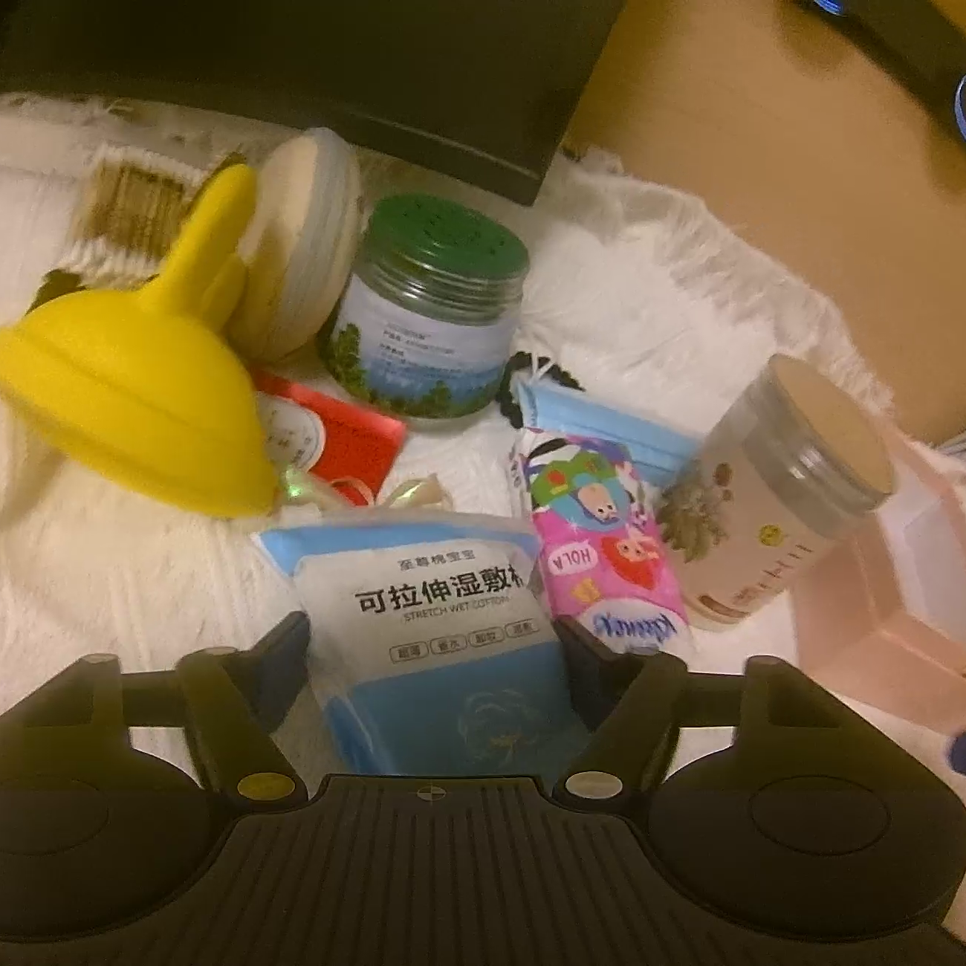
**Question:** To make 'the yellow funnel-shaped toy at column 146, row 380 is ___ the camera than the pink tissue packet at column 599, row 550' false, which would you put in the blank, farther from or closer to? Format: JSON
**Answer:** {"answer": "farther from"}

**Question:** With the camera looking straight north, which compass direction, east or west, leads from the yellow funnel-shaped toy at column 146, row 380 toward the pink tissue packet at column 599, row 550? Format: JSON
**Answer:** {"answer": "east"}

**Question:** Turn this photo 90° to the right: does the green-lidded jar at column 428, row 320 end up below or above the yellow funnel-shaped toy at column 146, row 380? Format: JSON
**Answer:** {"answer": "below"}

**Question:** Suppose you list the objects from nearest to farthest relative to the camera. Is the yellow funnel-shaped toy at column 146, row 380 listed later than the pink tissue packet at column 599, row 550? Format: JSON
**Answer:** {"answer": "no"}

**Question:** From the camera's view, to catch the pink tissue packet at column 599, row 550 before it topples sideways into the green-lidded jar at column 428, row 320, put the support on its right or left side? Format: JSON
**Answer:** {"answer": "left"}

